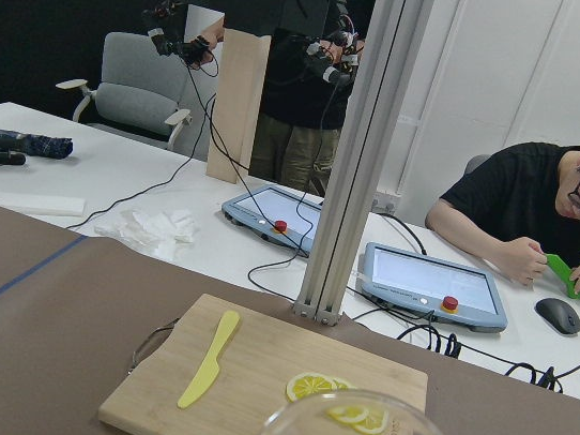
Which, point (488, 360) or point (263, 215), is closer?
point (488, 360)

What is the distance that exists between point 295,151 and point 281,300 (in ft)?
3.325

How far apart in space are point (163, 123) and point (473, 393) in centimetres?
210.7

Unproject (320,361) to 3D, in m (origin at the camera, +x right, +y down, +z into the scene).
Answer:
(0.039, 0.184, 0.626)

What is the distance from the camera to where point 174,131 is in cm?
236.1

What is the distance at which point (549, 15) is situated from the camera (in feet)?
7.040

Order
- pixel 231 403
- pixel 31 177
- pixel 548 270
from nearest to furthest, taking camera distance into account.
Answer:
pixel 231 403 → pixel 31 177 → pixel 548 270

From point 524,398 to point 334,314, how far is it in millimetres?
285

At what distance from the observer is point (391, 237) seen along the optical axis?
1276mm

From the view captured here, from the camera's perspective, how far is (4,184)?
112.4 cm

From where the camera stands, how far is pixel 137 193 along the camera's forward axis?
1219mm

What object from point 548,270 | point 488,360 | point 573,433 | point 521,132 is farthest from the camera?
point 521,132

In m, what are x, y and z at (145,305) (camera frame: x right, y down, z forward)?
(-0.200, 0.122, 0.687)

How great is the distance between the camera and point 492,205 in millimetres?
1338

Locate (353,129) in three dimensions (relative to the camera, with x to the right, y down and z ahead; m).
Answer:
(0.078, -0.108, 0.605)

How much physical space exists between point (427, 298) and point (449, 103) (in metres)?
1.652

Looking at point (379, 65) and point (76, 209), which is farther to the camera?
point (76, 209)

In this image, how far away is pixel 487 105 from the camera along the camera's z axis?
2.355 meters

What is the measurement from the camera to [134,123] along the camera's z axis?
2485mm

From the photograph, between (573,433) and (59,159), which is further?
(59,159)

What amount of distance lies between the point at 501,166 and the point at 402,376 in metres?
0.895

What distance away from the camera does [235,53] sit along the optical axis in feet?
4.120

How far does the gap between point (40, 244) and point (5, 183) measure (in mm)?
458
